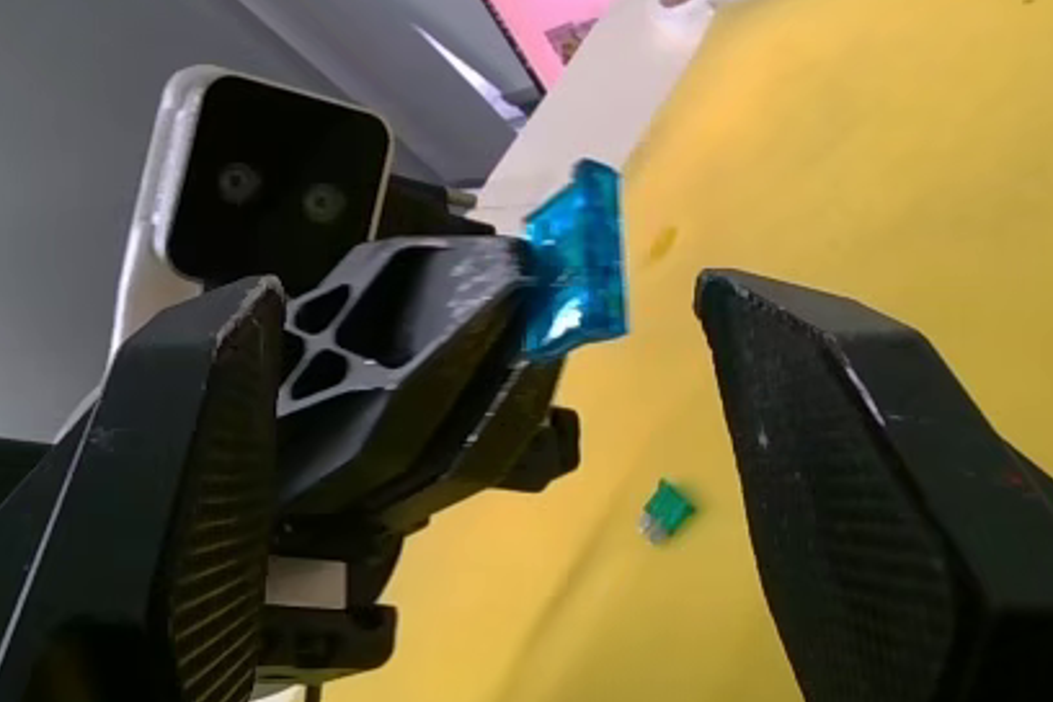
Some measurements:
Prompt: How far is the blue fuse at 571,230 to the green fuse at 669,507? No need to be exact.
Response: 0.25 m

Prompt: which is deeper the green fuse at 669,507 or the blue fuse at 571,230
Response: The green fuse

